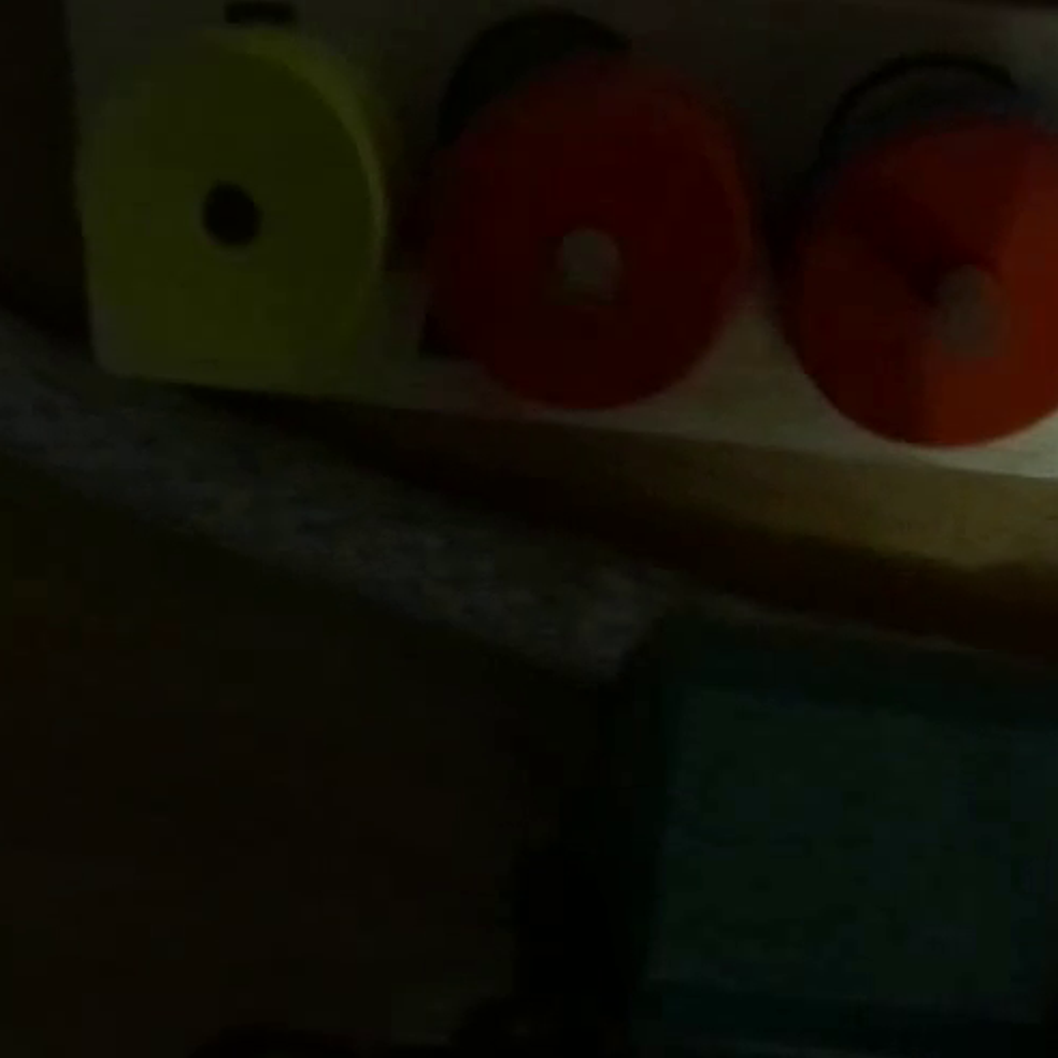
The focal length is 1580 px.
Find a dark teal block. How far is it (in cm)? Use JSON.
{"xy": [852, 770], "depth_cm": 14.2}
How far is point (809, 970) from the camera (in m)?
0.141
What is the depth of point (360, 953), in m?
0.271
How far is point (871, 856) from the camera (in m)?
0.141
